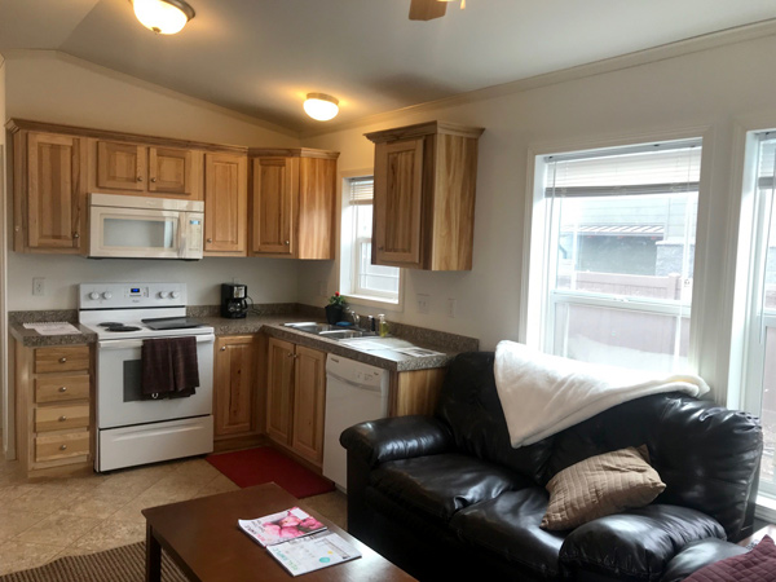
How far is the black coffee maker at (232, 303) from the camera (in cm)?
479.7
